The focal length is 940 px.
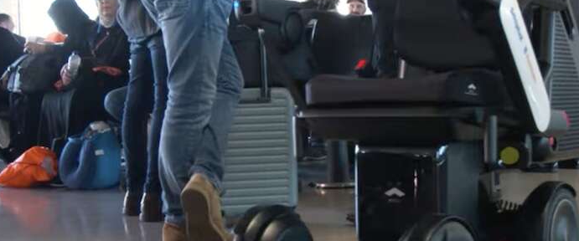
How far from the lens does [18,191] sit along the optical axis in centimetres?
514

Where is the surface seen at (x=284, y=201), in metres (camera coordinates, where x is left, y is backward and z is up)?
(0.02, -3.69, -0.32)

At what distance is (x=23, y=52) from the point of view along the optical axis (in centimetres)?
663

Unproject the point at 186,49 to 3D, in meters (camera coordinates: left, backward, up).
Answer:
(0.30, -2.80, 0.21)

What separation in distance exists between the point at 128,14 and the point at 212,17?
0.66 metres

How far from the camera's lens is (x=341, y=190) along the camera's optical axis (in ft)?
15.4

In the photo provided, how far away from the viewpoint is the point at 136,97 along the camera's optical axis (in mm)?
4015

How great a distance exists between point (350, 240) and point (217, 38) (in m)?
0.79

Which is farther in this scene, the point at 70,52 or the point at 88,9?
the point at 88,9

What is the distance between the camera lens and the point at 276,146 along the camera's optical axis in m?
3.70

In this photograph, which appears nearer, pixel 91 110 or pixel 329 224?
pixel 329 224

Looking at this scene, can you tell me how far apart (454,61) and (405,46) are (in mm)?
139

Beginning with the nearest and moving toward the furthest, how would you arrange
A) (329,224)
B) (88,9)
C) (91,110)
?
(329,224), (91,110), (88,9)

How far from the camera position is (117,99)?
496cm

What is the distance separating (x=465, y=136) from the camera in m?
2.11

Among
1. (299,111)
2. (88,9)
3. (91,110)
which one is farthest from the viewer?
(88,9)

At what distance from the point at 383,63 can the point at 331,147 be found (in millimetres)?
1821

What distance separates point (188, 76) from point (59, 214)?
1.47 metres

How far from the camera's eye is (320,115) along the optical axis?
218cm

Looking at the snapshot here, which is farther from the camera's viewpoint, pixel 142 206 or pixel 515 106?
pixel 142 206

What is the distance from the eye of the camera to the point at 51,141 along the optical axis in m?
5.92

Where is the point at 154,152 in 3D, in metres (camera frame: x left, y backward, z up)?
(0.50, -3.52, -0.12)

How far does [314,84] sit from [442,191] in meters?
0.38
